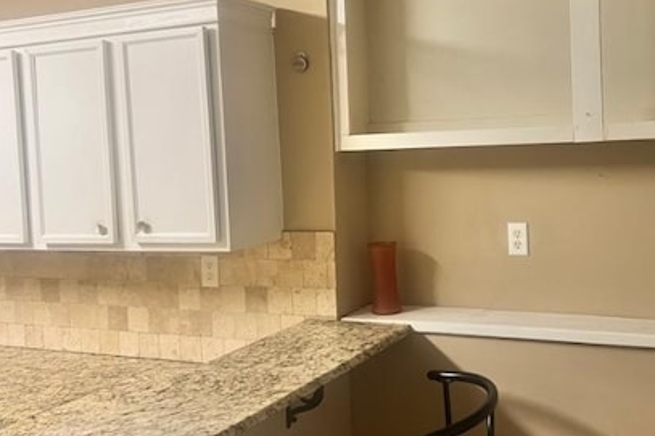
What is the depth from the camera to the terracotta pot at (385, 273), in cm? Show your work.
Opposite edges: (382, 241), (387, 315)
True size across the line of sight ≈ 25.8 cm
Size in the image = √((387 - 382)² + (315 - 241)²) = 74 px
Focal length ≈ 730 px
Depth = focal length · true size / size in the image = 730 · 25.8 / 74 = 254.5 cm
